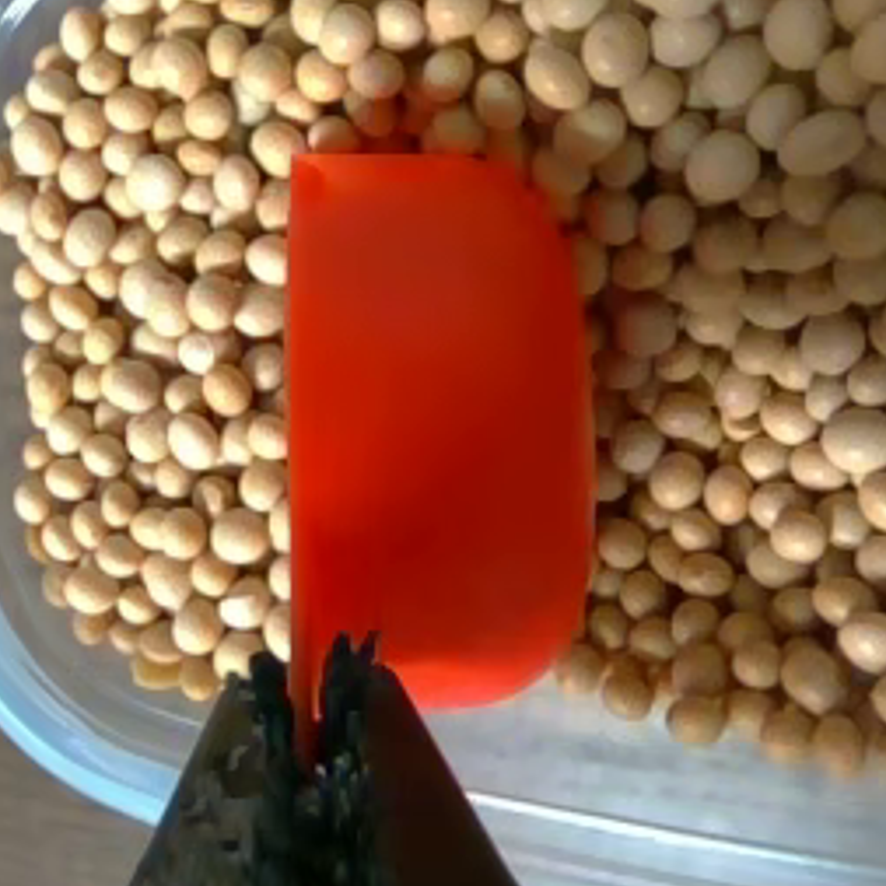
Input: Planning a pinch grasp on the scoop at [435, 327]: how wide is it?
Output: Best guess: 3.0cm.
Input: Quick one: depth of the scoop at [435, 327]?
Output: Depth: 10.9cm.
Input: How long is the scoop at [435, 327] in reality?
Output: Looks like 5.5cm.
